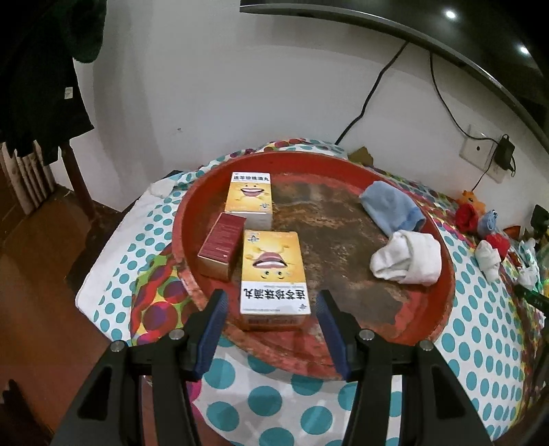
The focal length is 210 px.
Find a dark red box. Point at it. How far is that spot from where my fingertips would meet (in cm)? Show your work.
Where the fingertips would meet: at (270, 291), depth ≈ 13.1 cm
Dark red box: at (221, 250), depth ≈ 17.4 cm
Forward = object depth − fingertip depth = 17.4 − 13.1 = 4.3 cm
Right of the fingertips ≈ -4.1 cm
Down from the fingertips ≈ -2.4 cm
Distance = √(forward² + right² + down²) = √(4.3² + (-4.1)² + (-2.4)²) = 6.4 cm
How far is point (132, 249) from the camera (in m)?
0.38
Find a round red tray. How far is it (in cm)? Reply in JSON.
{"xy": [442, 308], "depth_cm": 13.9}
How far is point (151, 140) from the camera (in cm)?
57.9
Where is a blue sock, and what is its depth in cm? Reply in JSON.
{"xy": [391, 209], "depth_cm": 24.5}
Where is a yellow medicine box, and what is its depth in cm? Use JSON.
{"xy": [272, 270], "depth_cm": 16.3}
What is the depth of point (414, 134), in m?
0.33
